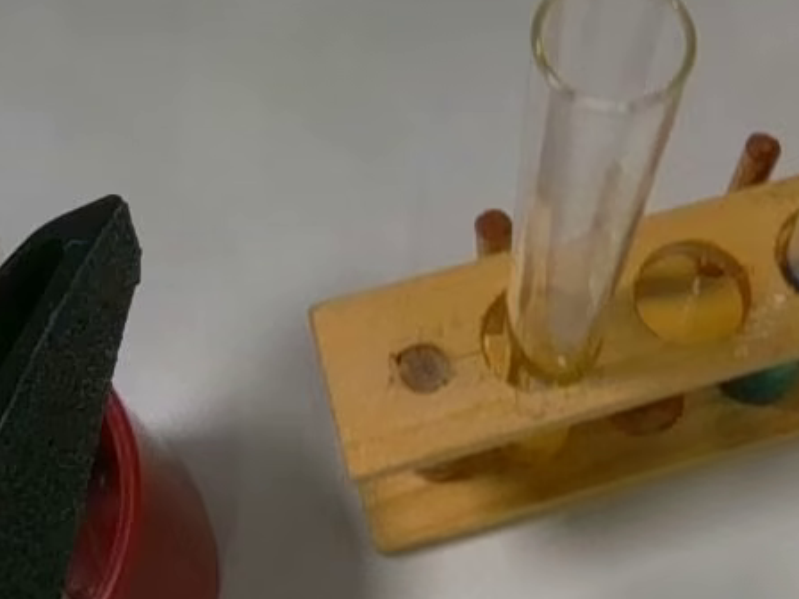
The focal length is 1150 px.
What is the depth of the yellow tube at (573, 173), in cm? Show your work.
Real size ≈ 1.8 cm
Edge pixels: (523, 169), (655, 180)
Size in pixels = √((655 − 523)² + (180 − 169)²) = 132 px
Distance from the camera = focal length × real size ÷ size in pixels = 1150 × 1.8 ÷ 132 = 15.7 cm
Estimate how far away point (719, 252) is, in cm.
22.4
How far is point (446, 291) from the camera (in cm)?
22.0
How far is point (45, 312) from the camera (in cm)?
9.9
